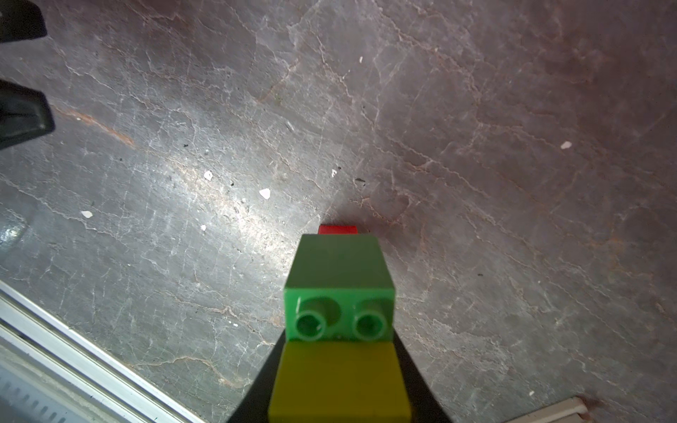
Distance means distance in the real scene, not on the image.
Prompt: How far is it from the spot at 269,182 over to the spot at 446,238? Answer in a sentence.
Response: It comes to 15.8 cm.

Prompt: Determine whether the spot at 235,91 or the spot at 487,299 is closer to the camera. Answer in a sentence.
Response: The spot at 235,91 is nearer.

Prompt: What's the camera depth reading for the spot at 269,182? Tell me briefly.
Response: Depth: 19.7 cm.

Prompt: Report the depth value at the spot at 467,89. Tell me briefly.
Response: Somewhere near 17.7 cm.

Prompt: What's the depth to the spot at 371,125? Answer in a sentence.
Response: That's 18.5 cm.

Prompt: Please report the distance between the lens and the spot at 92,181. Tell me briefly.
Response: About 20.0 cm.

